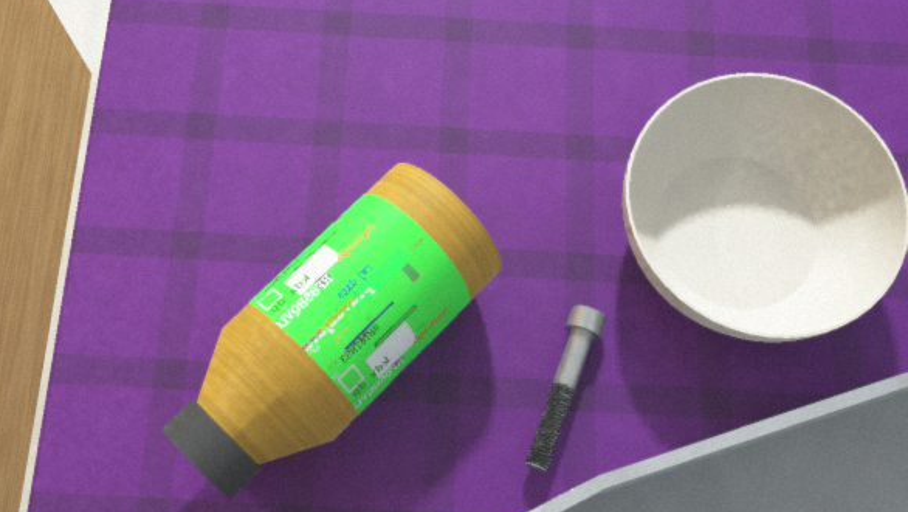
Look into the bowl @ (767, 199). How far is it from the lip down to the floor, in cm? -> 2.9 cm
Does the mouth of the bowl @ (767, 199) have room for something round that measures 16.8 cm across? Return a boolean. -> false
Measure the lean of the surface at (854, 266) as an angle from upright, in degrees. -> 38°
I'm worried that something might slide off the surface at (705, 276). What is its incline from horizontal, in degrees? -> 0°
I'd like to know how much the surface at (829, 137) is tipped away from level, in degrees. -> 64°
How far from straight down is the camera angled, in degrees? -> 20°
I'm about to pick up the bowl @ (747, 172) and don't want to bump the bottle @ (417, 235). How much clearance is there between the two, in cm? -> 4.4 cm
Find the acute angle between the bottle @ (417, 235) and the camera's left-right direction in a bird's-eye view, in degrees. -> 47°
